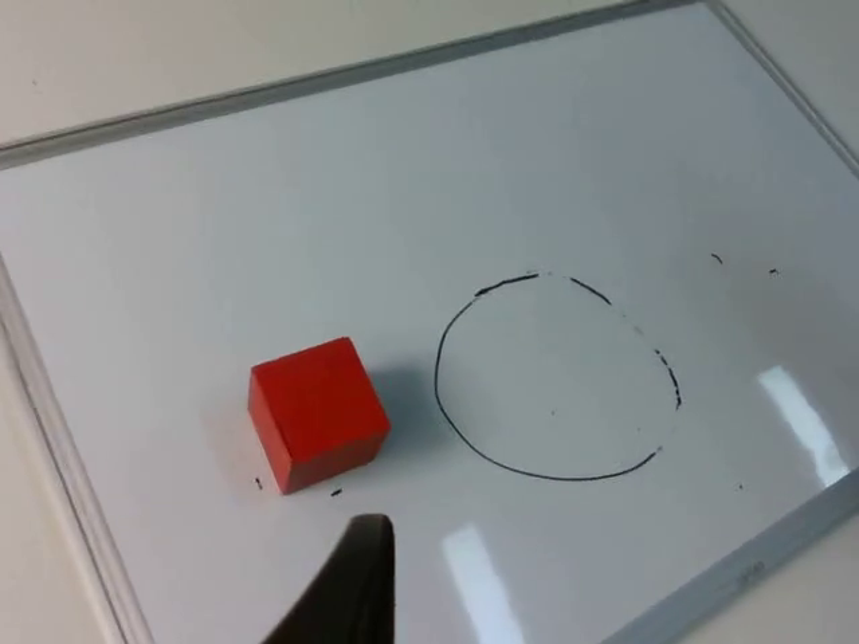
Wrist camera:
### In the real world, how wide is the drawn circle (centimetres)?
13.4 cm

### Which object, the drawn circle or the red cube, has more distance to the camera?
the drawn circle

